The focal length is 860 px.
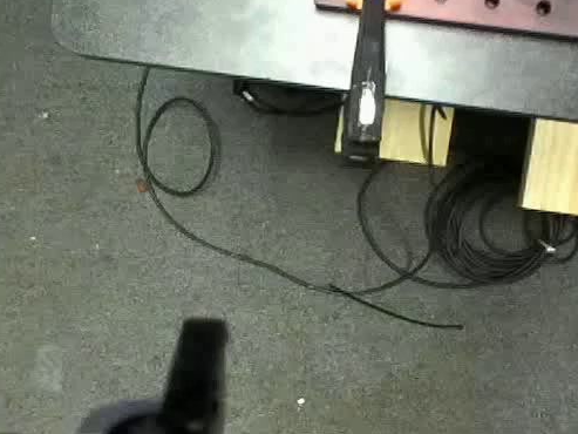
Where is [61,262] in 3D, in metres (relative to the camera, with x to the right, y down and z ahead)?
(-0.339, 0.068, 1.272)

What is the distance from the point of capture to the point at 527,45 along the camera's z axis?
453 millimetres

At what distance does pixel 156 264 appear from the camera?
126.0 centimetres

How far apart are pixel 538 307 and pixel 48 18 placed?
82.0cm

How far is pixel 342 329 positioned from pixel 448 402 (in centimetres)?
18.5

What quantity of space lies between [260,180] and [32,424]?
0.50m

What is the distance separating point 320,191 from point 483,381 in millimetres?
358

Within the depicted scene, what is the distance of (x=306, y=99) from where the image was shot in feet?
4.03

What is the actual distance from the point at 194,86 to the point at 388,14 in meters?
0.82

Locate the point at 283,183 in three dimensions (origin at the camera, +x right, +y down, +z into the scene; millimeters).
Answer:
(-9, -47, 1245)

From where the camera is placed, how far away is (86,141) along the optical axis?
4.162 ft

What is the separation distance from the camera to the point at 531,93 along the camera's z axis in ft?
1.49

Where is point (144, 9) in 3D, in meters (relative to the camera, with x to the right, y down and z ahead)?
(-0.078, -0.111, 0.472)

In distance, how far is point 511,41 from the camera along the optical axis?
45.3 cm

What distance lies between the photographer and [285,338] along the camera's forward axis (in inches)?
49.03

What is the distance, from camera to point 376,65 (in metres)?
0.44

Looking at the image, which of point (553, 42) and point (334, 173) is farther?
point (334, 173)

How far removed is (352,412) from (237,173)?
1.265 feet

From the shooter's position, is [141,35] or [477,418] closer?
[141,35]

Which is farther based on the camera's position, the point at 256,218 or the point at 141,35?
the point at 256,218

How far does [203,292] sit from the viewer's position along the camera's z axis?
4.117ft
